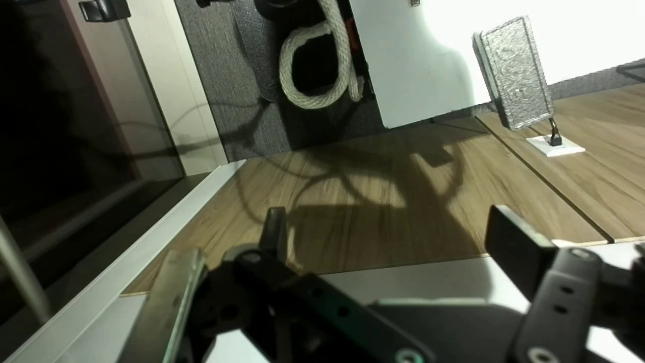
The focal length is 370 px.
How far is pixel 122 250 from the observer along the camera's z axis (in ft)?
3.570

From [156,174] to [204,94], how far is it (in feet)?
1.462

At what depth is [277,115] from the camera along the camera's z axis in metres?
1.530

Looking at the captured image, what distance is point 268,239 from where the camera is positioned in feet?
0.418

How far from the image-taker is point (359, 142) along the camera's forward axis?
1.452 m

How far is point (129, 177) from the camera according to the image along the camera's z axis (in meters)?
1.696

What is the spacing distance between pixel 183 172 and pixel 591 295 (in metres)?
1.720

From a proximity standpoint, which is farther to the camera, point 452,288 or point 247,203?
point 247,203

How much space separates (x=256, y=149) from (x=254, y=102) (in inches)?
8.00

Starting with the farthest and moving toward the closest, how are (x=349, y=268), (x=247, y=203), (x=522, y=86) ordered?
(x=247, y=203) → (x=349, y=268) → (x=522, y=86)

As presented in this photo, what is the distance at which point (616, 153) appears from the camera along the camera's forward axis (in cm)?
84.5

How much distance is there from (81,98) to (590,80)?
196.7 centimetres

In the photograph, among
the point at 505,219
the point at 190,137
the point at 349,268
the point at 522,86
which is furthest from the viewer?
the point at 190,137

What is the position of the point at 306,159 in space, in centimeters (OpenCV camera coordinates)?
(-5.8, -8.6, 141.3)

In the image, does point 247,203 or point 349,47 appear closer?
point 349,47

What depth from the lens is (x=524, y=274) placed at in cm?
13.2

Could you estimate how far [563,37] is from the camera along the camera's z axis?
0.416 m

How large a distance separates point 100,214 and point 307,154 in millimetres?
856

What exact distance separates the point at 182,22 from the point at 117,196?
0.783 meters

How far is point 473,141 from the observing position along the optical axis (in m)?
1.152

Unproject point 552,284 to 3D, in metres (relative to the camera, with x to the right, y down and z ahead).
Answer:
(0.059, 0.026, 0.095)

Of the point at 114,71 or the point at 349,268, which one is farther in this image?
the point at 114,71

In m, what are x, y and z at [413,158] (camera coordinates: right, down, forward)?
(0.286, -0.073, 1.148)
